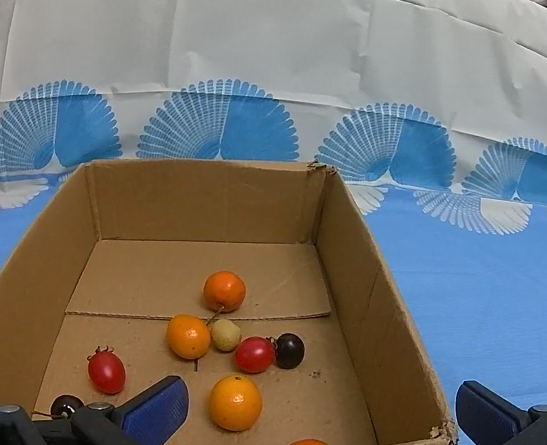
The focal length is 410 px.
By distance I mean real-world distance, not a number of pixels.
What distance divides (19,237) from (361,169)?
575mm

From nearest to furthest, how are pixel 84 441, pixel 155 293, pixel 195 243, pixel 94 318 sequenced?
pixel 84 441, pixel 94 318, pixel 155 293, pixel 195 243

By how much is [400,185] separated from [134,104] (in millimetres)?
490

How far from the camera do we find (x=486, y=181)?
0.747 meters

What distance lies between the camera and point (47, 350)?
0.318 metres

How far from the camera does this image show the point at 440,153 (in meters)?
0.720

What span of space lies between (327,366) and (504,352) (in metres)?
0.209

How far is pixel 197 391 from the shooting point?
30.5 centimetres

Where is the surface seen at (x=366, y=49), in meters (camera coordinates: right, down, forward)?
(0.152, -0.304, 0.661)

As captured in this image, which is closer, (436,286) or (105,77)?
(436,286)

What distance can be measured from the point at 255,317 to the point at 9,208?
1.616 feet

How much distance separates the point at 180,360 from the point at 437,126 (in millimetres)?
603

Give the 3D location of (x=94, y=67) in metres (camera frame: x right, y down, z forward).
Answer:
(-0.307, -0.270, 0.622)

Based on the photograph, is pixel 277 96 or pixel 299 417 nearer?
pixel 299 417

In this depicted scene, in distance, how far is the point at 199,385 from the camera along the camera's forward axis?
1.021 feet

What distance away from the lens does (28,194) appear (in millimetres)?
650

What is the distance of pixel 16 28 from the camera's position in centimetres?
57.8

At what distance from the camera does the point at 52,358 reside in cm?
31.9

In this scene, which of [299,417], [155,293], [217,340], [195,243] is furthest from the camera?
[195,243]

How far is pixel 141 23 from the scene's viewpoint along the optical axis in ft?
2.005

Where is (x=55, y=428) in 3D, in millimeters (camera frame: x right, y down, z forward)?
(-53, 46, 79)

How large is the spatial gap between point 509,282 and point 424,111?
1.152 ft

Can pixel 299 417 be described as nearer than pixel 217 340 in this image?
Yes
